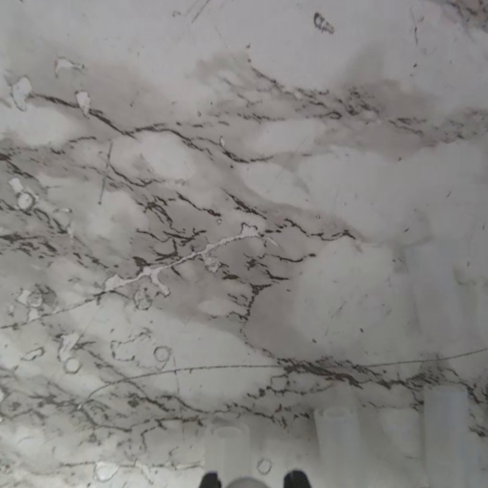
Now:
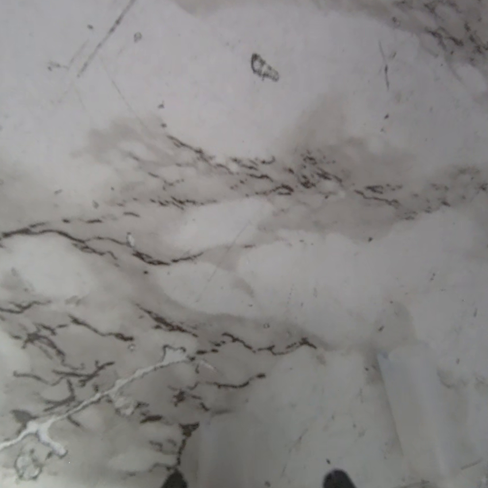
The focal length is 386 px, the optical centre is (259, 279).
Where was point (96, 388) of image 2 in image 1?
[192, 248]
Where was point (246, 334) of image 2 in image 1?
[302, 221]
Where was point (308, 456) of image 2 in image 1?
[346, 324]
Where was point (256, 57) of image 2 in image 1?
[318, 15]
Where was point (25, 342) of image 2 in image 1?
[146, 208]
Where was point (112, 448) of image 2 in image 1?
[201, 295]
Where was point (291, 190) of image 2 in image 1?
[340, 116]
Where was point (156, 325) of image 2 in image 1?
[237, 206]
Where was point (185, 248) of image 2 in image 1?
[260, 152]
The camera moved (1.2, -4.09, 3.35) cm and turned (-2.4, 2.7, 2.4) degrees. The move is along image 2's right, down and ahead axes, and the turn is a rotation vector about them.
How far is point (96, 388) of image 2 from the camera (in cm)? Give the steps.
Match in image 1: (192, 248)
Lens distortion: small, but non-square pixels can throw off triangulation
Depth ≈ 10.0 cm
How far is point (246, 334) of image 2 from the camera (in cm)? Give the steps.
Match in image 1: (302, 221)
Lens distortion: small
Without the rotation = (302, 221) rotated by (2.4, -2.7, -2.4) degrees = (281, 203)
Shift in y = 203 - 334 = -131 px
Pixels from centre = 203 - 279 = -76 px
Depth = (focal length × move down - pixels from centre × move ahead) / shift = (386 × (-4.09) - (-76) × 3.35) / (-131) = (-1578.74 - (-254.6)) / (-131) = -1324.14 / (-131) = 10.1 cm
